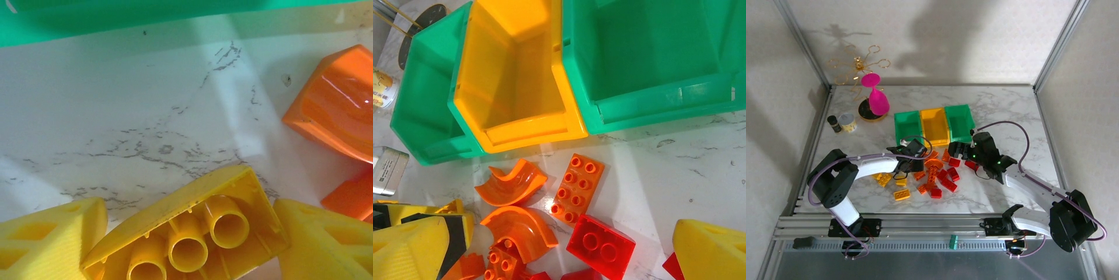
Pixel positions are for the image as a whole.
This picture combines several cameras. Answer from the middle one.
**Robot self-check: advance 8 centimeters in gripper direction; still short of the containers at [530, 131]?**
Yes

**Tell me the end-effector-frame translation to the red brick at [600, 245]. Answer in cm. Use signs: + is left and down and forward.**
(-3.1, 7.5, 5.8)

**How far in front of the tool tip does the legos at [576, 187] sit along the gripper's axis, ignoring sideways offset? Answer in cm.**
10.7

